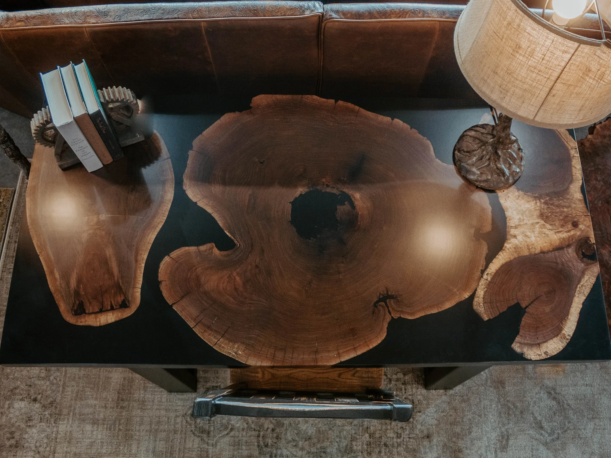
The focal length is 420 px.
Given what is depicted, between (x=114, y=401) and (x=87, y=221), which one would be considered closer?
(x=87, y=221)

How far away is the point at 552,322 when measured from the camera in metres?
1.06

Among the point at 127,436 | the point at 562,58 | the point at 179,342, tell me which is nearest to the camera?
the point at 562,58

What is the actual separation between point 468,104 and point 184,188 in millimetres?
900

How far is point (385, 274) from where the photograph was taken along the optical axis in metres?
1.09

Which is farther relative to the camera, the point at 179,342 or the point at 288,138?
the point at 288,138

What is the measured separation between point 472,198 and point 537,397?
1047mm

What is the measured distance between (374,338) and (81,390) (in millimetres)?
1294

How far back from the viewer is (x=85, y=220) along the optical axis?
113 centimetres

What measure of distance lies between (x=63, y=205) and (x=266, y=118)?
0.62m

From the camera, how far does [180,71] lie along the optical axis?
1.41m

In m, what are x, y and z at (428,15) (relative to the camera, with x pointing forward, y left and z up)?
(1.25, -0.37, 0.64)

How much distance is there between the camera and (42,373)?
5.50 feet

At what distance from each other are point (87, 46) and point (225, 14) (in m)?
0.45

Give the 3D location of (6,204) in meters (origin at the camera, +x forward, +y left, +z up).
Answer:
(1.88, 1.36, 0.11)

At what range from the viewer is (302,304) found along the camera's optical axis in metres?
1.06

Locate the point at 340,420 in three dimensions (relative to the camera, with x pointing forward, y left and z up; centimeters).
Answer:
(170, -14, -78)

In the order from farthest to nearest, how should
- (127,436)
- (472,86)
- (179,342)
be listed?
(127,436)
(179,342)
(472,86)

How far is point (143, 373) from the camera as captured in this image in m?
1.32

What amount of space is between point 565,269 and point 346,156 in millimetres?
662

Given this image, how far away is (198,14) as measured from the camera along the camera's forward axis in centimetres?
125

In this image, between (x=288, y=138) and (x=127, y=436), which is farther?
(x=127, y=436)

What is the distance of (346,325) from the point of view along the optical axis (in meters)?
1.05
